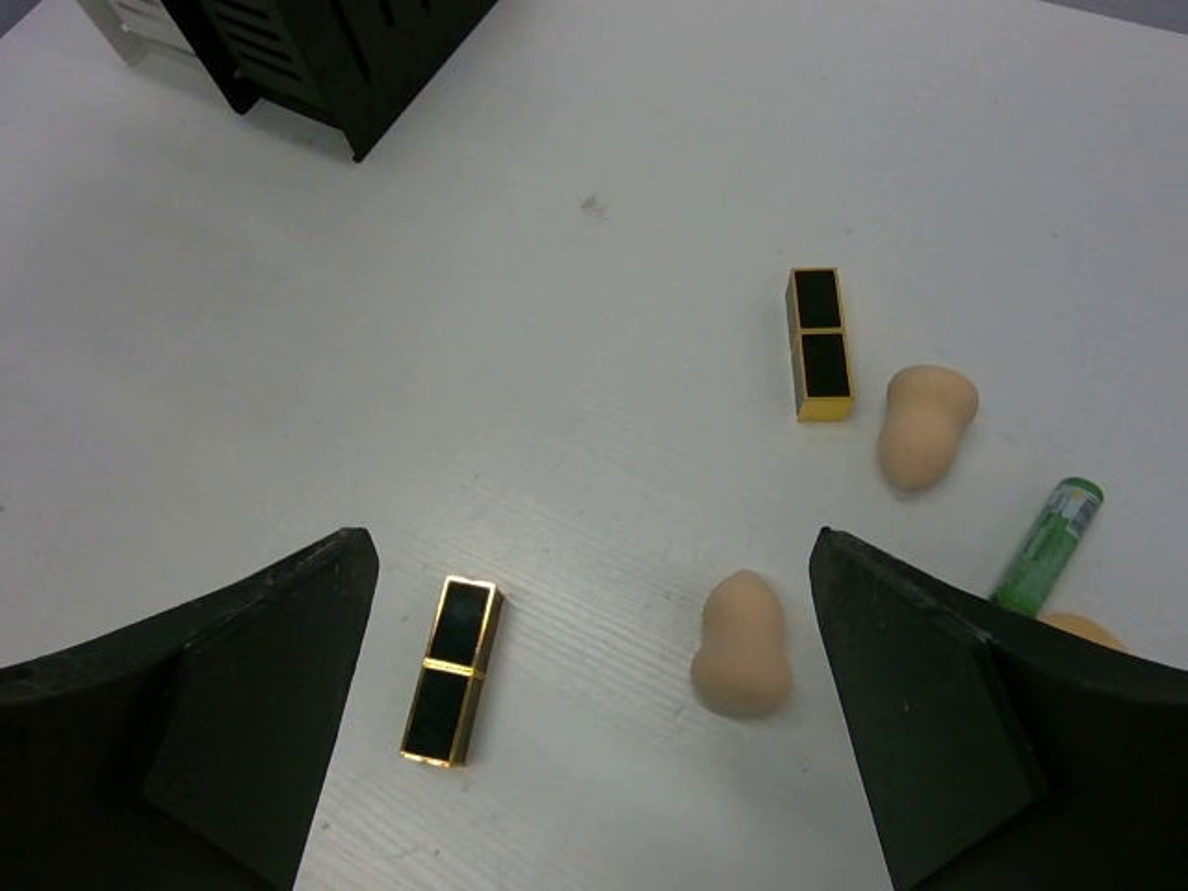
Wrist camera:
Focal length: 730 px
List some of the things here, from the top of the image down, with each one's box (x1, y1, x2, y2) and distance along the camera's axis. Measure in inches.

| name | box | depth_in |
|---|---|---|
| black and gold box | [785, 269, 854, 421] | 13.4 |
| beige peanut-shaped object | [878, 366, 980, 492] | 12.3 |
| green tube | [989, 477, 1104, 616] | 11.9 |
| beige peanut-shaped object | [691, 570, 793, 717] | 10.9 |
| black and gold box | [401, 575, 503, 767] | 11.8 |

